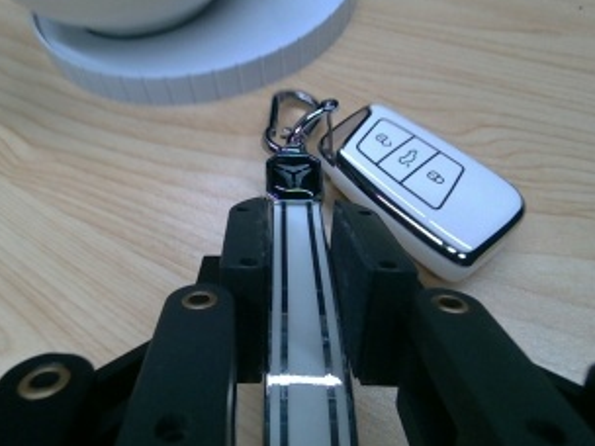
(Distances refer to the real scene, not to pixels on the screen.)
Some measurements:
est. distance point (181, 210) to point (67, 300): 49 mm.
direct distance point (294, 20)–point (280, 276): 138 mm.
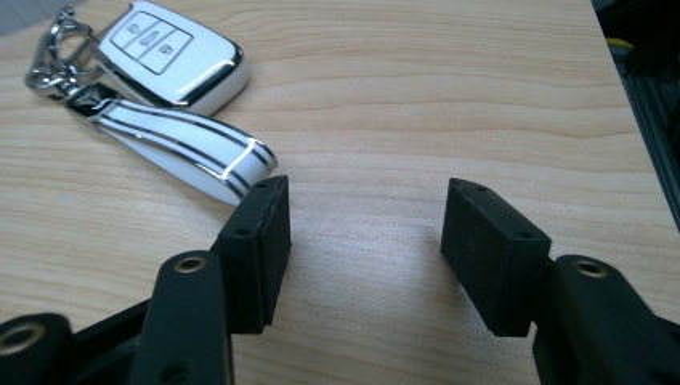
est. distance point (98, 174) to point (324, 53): 102 mm.
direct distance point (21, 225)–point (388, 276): 120 mm.
